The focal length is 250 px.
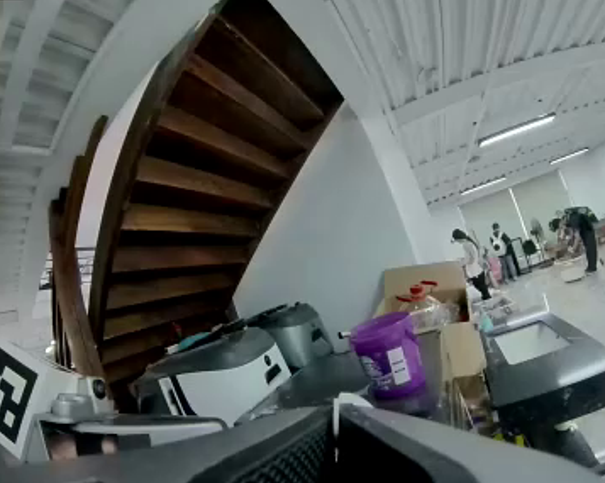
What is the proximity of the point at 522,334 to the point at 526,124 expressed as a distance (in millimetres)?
3109

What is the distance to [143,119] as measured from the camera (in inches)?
43.14

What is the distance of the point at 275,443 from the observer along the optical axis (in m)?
0.07

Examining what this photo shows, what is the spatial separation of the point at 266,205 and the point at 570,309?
4.05 m

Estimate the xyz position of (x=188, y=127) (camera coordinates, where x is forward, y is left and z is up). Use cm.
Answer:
(130.5, 60.3, 60.7)

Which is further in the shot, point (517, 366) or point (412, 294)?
point (412, 294)

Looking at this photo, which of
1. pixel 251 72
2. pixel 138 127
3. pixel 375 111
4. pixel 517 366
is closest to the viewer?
pixel 517 366

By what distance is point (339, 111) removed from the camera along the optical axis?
2024 mm

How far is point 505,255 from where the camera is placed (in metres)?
4.26

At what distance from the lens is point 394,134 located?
8.170 ft

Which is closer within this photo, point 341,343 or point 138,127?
point 138,127

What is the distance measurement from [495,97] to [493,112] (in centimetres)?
38.7

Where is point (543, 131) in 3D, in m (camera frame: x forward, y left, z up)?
(2.951, -3.677, 1.920)

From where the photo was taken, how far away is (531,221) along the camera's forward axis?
3.65 metres

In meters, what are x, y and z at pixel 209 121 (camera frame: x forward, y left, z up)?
(1.448, 0.547, 0.705)

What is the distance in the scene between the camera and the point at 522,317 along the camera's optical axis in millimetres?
1168

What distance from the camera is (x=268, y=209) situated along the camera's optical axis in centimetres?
216.9

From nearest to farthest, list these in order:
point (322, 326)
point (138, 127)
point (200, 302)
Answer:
point (138, 127) → point (322, 326) → point (200, 302)

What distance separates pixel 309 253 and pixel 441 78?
2061 millimetres

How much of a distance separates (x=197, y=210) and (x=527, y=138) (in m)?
4.67

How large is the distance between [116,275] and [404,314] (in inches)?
62.02

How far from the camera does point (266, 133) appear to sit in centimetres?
172.8

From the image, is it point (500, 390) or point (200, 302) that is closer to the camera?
point (500, 390)
